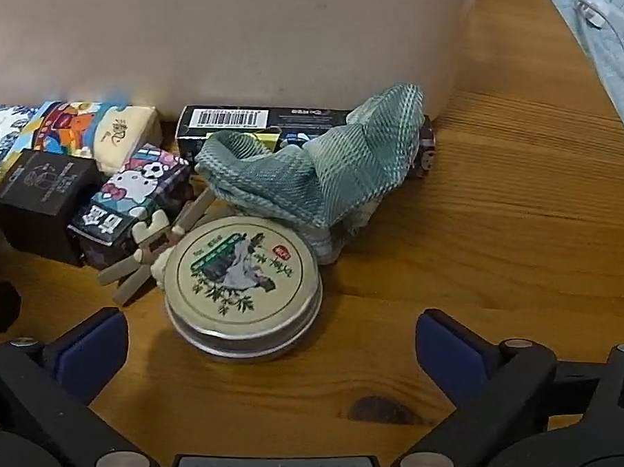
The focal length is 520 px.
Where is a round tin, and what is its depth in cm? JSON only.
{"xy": [242, 279], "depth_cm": 17.0}
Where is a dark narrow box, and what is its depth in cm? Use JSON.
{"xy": [35, 204], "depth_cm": 18.2}
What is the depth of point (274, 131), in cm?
22.0
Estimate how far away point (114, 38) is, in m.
0.216
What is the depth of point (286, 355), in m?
0.172
